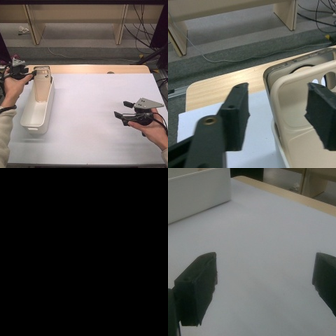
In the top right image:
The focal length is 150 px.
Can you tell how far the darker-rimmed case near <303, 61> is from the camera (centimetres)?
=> About 13.2 cm from the camera.
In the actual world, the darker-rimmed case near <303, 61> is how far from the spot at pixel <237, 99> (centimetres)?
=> It comes to 7.6 cm.
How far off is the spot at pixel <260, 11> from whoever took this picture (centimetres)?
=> Its depth is about 210.8 cm.
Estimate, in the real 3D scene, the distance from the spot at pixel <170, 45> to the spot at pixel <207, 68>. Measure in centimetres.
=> Approximately 66.3 cm.
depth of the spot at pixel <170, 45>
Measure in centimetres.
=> Its depth is about 176.8 cm.
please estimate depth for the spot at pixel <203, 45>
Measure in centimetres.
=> 169.3 cm or so.
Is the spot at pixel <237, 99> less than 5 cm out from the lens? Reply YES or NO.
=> NO
